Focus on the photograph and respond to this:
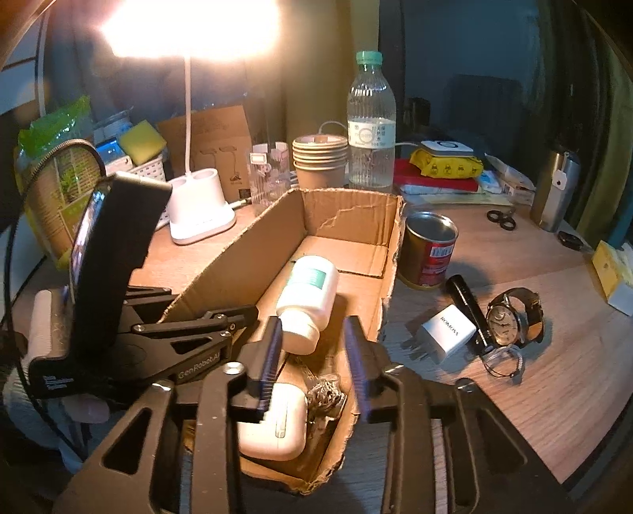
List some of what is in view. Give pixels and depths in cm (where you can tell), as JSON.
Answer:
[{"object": "water bottle", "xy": [372, 126]}, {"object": "red can", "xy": [429, 248], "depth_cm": 20.3}, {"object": "white earbud case", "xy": [277, 422], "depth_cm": 11.8}, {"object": "black cylinder", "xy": [468, 308], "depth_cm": 18.8}, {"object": "wristwatch", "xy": [510, 320], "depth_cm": 15.2}, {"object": "steel tumbler", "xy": [553, 194]}]

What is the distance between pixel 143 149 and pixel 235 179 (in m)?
0.167

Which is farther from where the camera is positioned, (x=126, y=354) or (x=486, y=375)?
(x=486, y=375)

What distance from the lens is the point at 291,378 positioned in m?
0.167

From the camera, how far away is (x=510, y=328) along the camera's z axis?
0.152 meters

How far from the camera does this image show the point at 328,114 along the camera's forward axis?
406mm

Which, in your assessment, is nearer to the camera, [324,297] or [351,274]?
[324,297]

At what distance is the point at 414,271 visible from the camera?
22.5cm

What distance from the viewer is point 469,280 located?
23.6 centimetres

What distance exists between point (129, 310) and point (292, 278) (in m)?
0.127

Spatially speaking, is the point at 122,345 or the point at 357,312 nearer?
the point at 122,345

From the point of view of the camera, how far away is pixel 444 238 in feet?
0.672

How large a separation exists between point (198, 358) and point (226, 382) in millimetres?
53

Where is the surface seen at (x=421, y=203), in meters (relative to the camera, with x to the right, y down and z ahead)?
(0.184, -0.093, 0.377)

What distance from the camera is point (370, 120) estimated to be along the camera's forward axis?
25.2 centimetres

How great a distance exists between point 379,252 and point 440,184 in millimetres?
232

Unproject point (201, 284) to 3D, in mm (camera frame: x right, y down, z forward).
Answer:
(-81, 18, 164)

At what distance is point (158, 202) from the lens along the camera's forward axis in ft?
0.284
